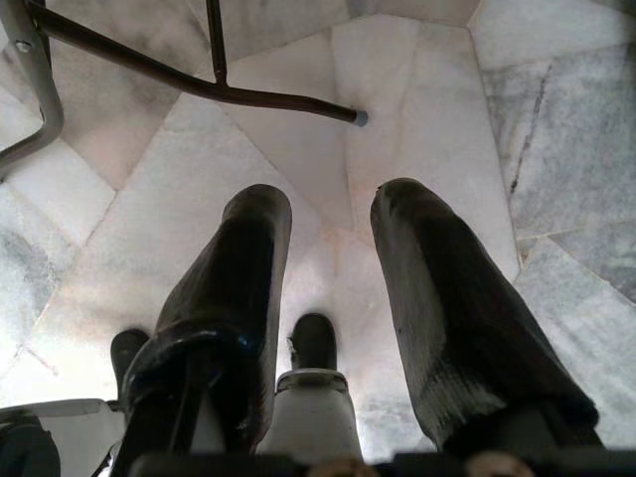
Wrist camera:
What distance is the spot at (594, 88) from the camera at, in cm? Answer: 68
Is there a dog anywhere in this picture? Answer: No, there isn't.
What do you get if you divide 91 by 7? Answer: Dividing 91 by 7 gives 13.
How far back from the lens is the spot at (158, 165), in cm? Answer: 68
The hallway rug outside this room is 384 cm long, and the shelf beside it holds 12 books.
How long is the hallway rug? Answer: The hallway rug is 384 cm long.
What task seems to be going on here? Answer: No clear task; the gripper looks empty.
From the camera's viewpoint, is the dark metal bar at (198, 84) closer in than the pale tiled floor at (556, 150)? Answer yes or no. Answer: yes
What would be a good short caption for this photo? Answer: Dark gripper fingers over a marble floor
